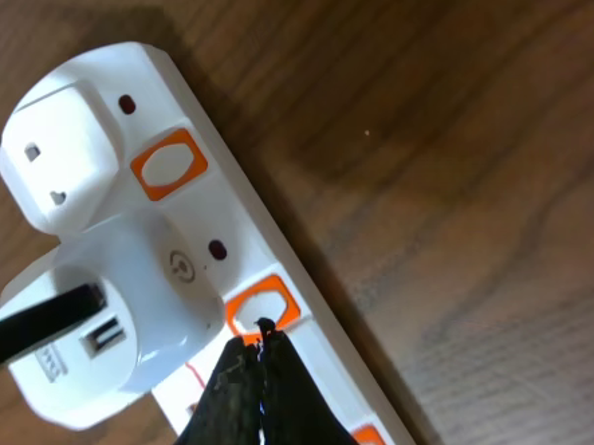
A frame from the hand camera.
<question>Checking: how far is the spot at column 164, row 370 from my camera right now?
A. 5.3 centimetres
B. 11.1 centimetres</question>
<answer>B</answer>
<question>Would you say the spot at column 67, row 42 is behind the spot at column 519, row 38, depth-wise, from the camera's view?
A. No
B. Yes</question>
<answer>B</answer>
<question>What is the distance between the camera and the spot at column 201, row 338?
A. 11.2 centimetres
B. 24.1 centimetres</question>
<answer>A</answer>
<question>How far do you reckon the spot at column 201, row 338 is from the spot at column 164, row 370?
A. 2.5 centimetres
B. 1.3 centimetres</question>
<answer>B</answer>
